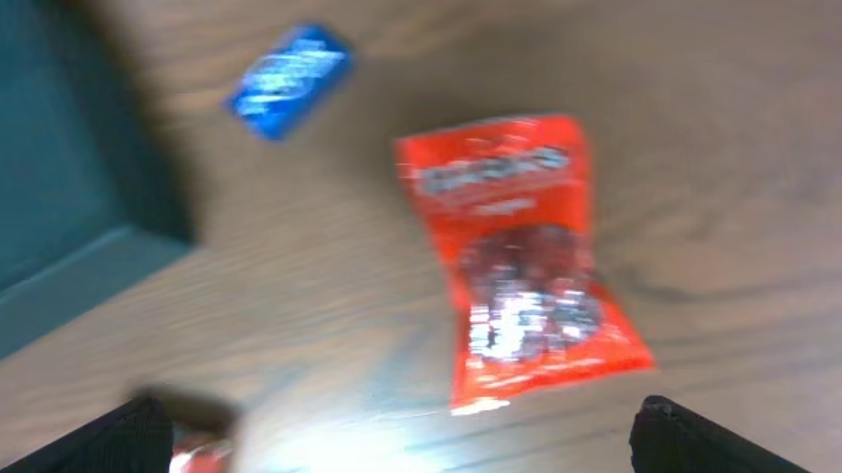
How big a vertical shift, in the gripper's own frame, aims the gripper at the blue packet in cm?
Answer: up: 5.1 centimeters
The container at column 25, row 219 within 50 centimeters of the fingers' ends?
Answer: yes
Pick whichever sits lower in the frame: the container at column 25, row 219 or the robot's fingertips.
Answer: the robot's fingertips
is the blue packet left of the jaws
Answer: yes
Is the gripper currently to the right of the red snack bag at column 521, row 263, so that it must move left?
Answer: no
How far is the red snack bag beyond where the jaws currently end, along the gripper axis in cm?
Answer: 16.5 centimeters
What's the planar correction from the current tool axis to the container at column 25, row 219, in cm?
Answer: left: 26.0 centimeters / down: 3.8 centimeters
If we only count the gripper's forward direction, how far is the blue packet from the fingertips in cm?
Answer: 24.7 centimeters
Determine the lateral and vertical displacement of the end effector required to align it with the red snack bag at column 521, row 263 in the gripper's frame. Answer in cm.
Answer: right: 6.6 centimeters / down: 3.9 centimeters
